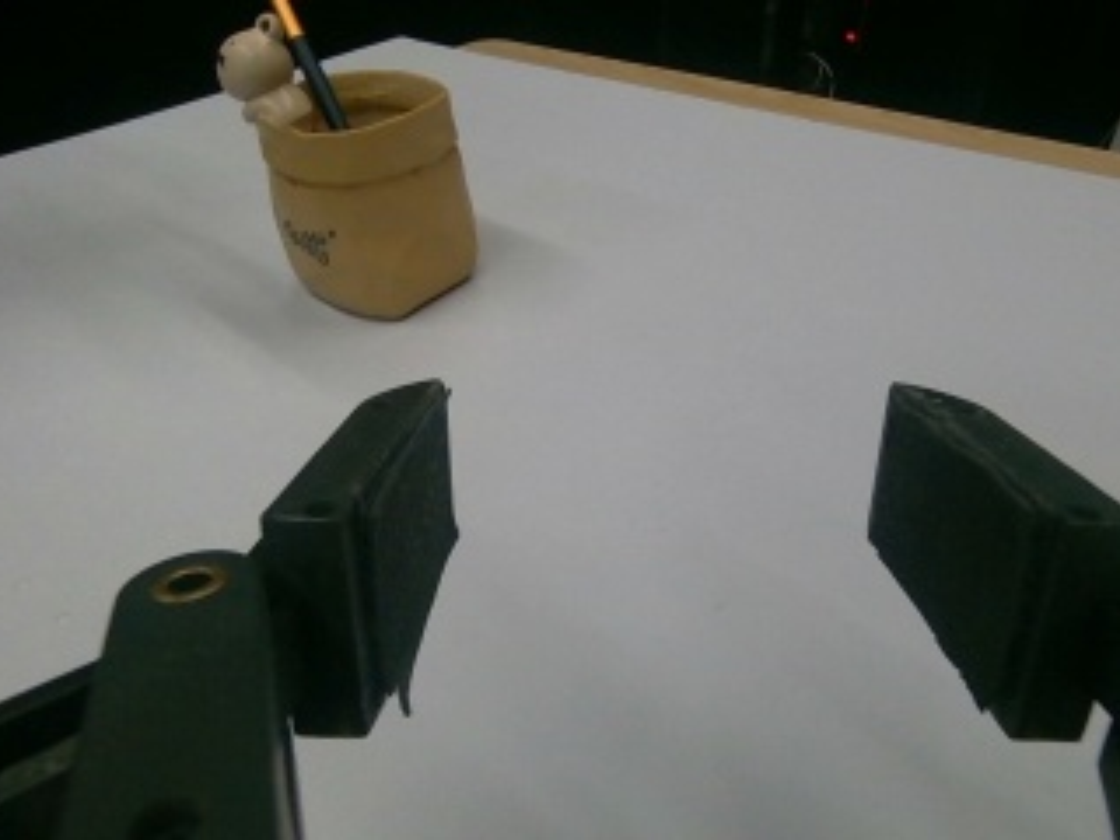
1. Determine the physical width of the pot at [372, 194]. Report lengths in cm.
Measured across, the pot at [372, 194] comes to 7.5 centimeters.
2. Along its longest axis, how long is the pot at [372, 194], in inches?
The object referred to as the pot at [372, 194] is roughly 4.2 inches long.
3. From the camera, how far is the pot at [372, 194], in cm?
The pot at [372, 194] sits 27.5 centimeters from the camera.
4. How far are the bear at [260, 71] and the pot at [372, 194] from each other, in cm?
The 3D distance between the bear at [260, 71] and the pot at [372, 194] comes to 6.0 centimeters.
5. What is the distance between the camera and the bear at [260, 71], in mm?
Looking through the camera, the bear at [260, 71] is about 273 millimeters away.
